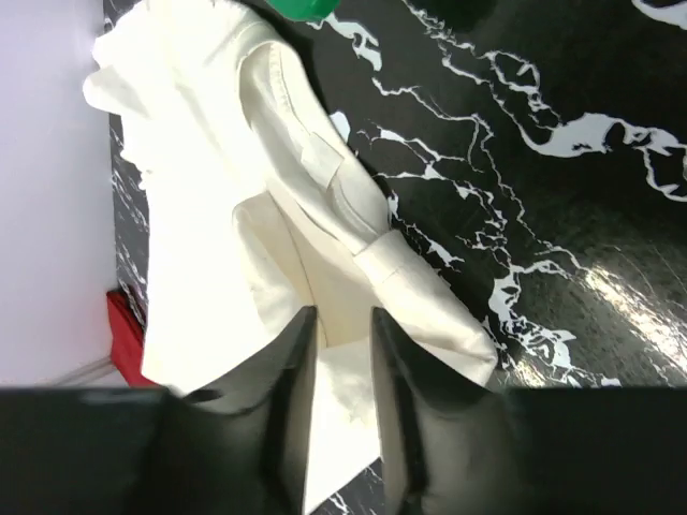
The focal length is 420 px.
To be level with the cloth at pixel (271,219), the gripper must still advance 0.143 m.
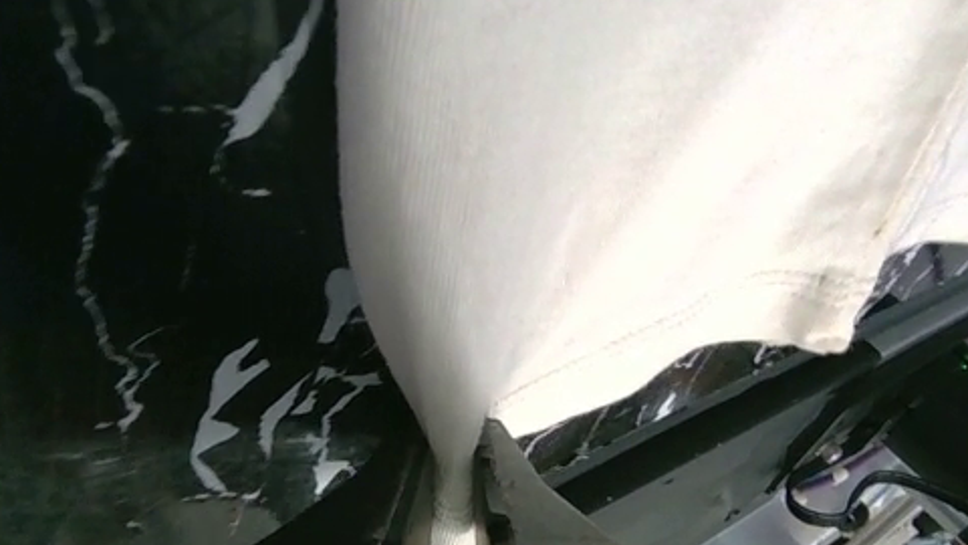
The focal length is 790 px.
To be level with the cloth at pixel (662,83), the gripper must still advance 0.018 m.
